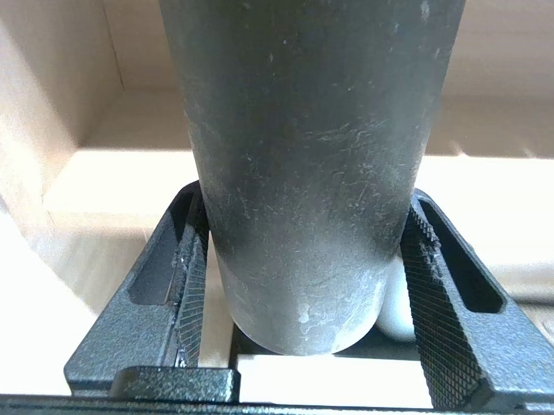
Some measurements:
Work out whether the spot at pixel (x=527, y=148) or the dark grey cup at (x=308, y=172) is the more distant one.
The spot at pixel (x=527, y=148).
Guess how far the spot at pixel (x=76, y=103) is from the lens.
8.8in.
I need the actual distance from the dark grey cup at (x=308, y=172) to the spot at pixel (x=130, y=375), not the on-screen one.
2.0in.
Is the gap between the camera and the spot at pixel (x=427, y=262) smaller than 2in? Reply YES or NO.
NO.
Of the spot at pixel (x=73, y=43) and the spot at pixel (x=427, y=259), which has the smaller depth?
The spot at pixel (x=427, y=259).
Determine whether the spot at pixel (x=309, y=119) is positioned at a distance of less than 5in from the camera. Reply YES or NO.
YES.
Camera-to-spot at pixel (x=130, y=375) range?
2.5in.
